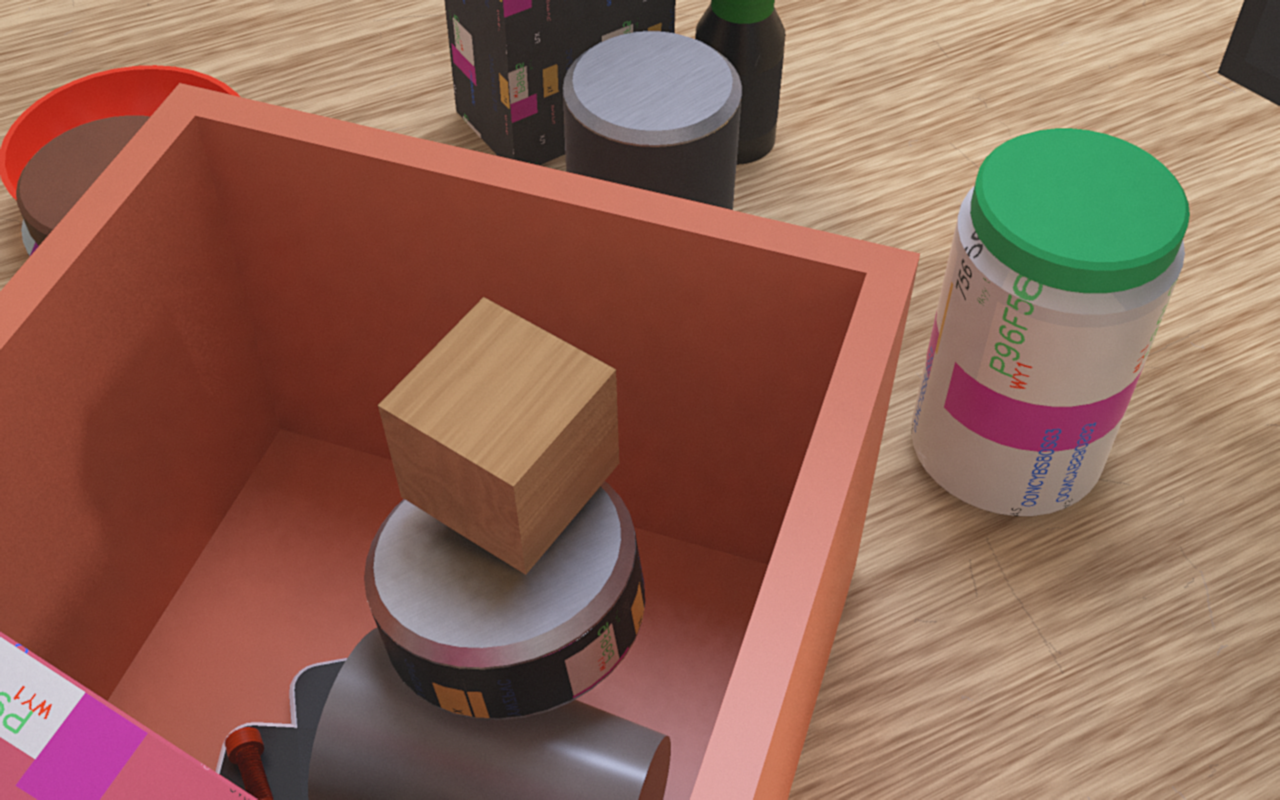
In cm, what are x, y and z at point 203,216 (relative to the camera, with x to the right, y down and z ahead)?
(-15.4, -6.5, 53.1)

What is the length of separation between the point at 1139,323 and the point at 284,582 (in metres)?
0.334

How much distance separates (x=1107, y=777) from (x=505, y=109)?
0.402 metres

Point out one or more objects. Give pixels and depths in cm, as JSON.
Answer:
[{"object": "bolt", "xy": [249, 761], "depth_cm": 51.6}, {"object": "jar", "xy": [1046, 317], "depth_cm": 52.2}]

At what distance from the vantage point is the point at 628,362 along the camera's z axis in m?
0.531

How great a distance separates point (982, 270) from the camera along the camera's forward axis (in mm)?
530

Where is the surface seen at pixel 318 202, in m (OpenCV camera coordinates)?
(-0.111, -0.068, 0.522)

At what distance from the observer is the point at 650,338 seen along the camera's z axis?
518 mm

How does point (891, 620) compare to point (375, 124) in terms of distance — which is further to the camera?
point (375, 124)

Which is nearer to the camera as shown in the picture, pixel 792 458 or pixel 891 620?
pixel 792 458

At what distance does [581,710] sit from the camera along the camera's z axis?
476 mm

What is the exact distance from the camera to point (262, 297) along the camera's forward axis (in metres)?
0.572

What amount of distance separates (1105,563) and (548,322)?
0.246m

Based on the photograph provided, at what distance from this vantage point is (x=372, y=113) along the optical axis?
778 millimetres

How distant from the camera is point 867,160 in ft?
2.483

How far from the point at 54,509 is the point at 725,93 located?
0.999ft

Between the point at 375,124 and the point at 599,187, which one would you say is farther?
the point at 375,124

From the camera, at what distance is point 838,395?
1.412 ft
